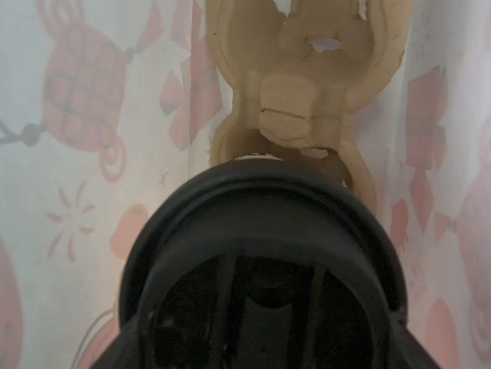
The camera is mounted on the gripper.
Using a heat-style depth colormap where near is light and far is dark, would the brown carrier or the coffee be the darker patch? Answer the brown carrier or the coffee.
The brown carrier.
Does the coffee fail to be farther from the lens than the brown carrier?
Yes.
